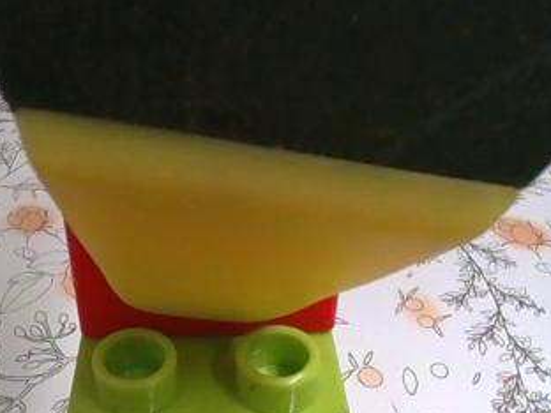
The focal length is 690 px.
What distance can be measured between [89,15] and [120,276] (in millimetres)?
31

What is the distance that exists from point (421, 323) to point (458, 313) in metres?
0.015

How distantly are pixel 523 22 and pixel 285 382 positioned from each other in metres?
0.045

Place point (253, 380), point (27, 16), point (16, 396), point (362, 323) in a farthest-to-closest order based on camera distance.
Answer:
point (362, 323)
point (16, 396)
point (253, 380)
point (27, 16)

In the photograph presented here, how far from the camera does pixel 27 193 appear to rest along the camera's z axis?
0.303 meters

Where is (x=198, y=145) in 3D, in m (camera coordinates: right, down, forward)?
(-0.005, -0.004, 0.046)

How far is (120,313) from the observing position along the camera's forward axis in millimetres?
82

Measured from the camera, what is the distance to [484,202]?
0.051 metres

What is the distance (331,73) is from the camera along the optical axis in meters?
0.043

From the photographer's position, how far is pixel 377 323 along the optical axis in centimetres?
24.0

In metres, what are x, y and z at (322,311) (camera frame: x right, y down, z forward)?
(0.006, 0.013, 0.086)

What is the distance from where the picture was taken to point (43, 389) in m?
0.207

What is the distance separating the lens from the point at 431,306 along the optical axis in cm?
25.0

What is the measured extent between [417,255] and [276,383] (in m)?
0.026

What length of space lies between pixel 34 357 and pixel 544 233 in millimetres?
204

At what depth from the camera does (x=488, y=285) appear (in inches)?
10.27

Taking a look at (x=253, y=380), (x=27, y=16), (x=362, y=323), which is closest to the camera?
(x=27, y=16)

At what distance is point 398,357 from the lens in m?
0.228

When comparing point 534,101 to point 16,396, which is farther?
point 16,396

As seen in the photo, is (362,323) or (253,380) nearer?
(253,380)

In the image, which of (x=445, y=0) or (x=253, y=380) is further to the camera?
(x=253, y=380)

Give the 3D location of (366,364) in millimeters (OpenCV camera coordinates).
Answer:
(29, 51, 224)
